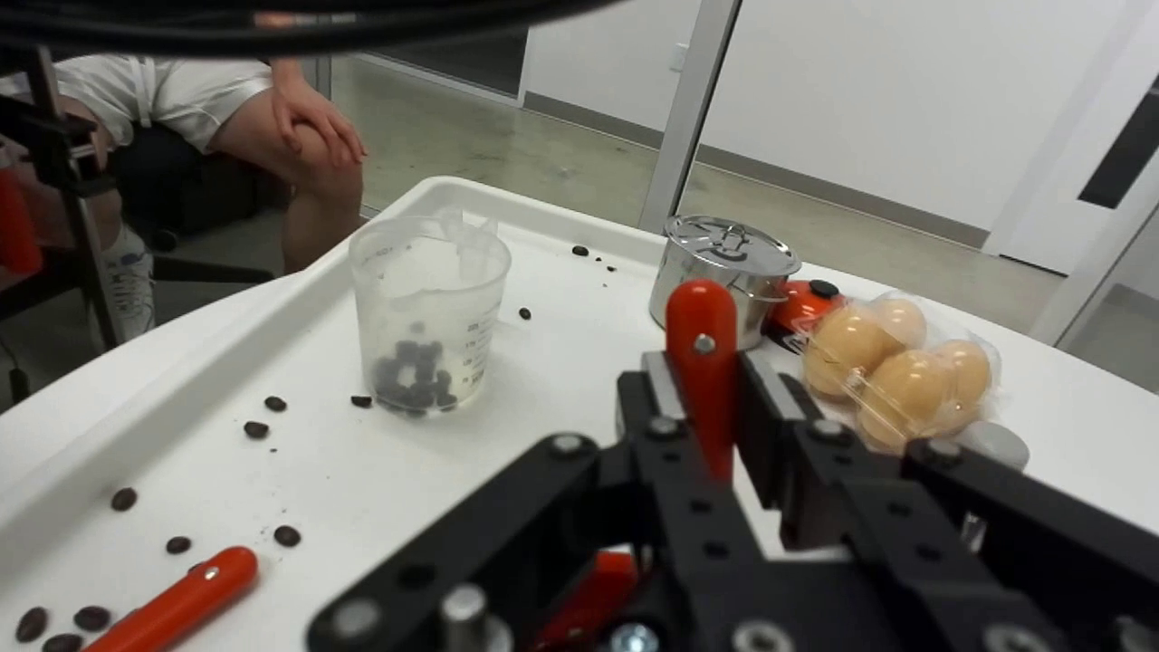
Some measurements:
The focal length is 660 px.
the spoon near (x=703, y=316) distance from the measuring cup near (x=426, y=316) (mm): 186
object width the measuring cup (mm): 71
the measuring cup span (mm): 111
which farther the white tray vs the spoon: white tray
